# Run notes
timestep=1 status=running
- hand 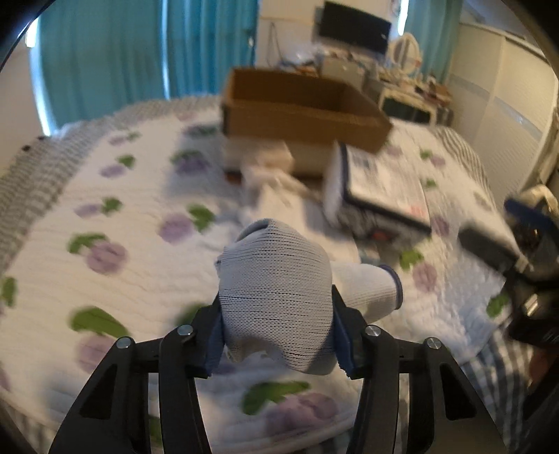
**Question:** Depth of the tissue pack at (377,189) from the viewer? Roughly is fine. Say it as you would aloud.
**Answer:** Seven inches

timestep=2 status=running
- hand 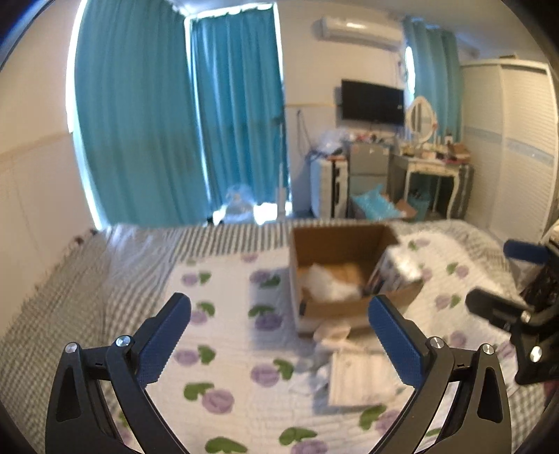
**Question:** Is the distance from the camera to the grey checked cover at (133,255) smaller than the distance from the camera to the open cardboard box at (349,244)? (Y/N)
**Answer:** N

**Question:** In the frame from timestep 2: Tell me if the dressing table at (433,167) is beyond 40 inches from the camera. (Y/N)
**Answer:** Y

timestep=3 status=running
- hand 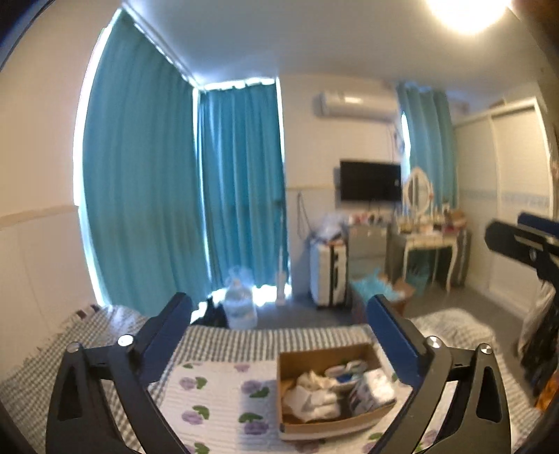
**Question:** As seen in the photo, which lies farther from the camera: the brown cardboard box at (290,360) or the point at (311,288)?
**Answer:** The point at (311,288)

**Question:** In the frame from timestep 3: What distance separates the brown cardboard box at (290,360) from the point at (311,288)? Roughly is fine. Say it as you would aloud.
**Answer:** Seventy inches

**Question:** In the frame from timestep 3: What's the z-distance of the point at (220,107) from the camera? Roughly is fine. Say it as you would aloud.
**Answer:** Eighty-one inches

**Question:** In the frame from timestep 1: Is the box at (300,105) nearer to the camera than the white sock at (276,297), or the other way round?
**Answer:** The white sock

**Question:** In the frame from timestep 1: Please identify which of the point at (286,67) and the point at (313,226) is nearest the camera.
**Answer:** The point at (313,226)

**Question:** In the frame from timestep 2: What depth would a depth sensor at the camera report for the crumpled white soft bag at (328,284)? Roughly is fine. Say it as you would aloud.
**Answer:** Fourteen inches

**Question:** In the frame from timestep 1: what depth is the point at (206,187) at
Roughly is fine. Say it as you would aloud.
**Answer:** Ten inches

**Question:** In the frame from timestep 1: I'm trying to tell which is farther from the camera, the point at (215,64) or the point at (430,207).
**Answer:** The point at (215,64)

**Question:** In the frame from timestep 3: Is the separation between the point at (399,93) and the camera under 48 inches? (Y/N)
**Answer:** N

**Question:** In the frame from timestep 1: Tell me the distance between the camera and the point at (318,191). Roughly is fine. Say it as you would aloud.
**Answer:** Eleven inches

